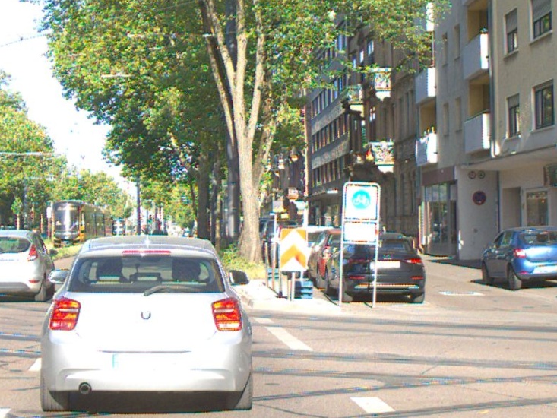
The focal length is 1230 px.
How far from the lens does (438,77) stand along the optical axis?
2136 inches

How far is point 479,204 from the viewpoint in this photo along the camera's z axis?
51414 mm

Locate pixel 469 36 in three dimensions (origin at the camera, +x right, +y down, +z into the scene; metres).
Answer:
(7.50, -6.47, 48.66)

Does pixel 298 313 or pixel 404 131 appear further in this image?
pixel 404 131

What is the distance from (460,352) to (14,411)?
645 centimetres

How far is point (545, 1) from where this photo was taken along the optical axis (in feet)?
128

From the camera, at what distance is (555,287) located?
1251 inches

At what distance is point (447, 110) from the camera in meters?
53.2

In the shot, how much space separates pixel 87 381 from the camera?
9149mm

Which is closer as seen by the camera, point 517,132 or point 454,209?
point 517,132

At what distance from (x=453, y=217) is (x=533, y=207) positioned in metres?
15.9

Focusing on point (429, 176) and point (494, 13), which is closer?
point (494, 13)

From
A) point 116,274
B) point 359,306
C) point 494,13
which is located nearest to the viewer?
point 116,274

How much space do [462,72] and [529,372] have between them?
124 ft

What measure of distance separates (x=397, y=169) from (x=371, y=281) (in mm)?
40149

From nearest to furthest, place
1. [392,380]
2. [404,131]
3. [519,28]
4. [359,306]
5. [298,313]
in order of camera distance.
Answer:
[392,380] < [298,313] < [359,306] < [519,28] < [404,131]

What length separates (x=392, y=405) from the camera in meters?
10.5

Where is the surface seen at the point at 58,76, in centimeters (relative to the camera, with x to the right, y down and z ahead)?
(-1155, -664, 6390)

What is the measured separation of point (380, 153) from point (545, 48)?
2636 cm

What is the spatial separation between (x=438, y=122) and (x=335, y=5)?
16.9 m

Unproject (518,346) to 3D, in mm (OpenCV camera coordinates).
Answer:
(3040, 1659, 15805)

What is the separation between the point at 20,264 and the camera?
24499mm

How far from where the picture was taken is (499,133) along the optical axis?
44.7m
